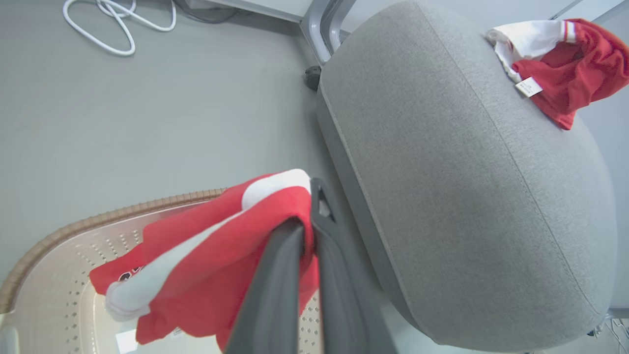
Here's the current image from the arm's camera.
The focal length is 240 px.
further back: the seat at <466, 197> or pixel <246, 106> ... pixel <246, 106>
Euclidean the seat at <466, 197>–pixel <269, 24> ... 27 inches
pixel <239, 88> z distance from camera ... 21 inches
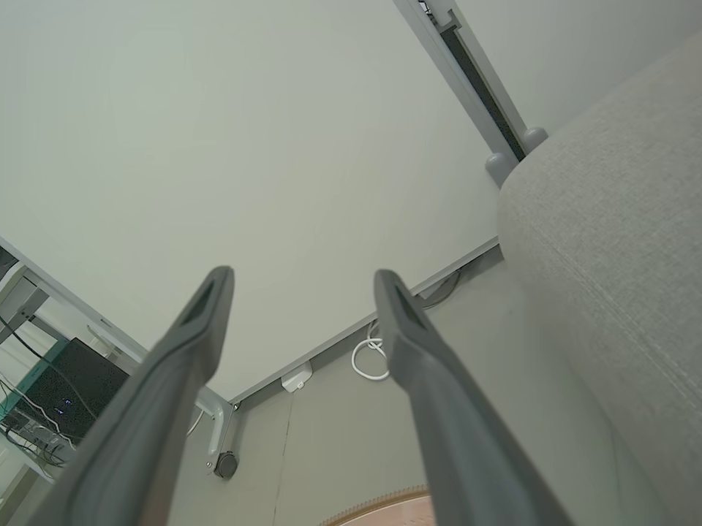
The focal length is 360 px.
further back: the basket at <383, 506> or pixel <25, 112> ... pixel <25, 112>
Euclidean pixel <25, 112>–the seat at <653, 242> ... 38 inches
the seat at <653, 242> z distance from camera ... 10 inches
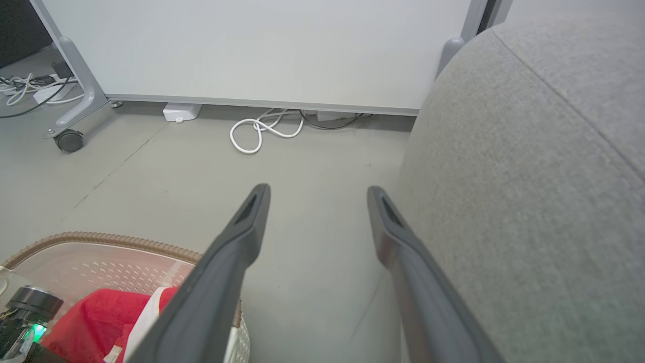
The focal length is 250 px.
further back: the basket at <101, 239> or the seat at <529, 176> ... the basket
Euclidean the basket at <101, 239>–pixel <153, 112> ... 26 inches
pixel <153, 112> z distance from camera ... 31 inches
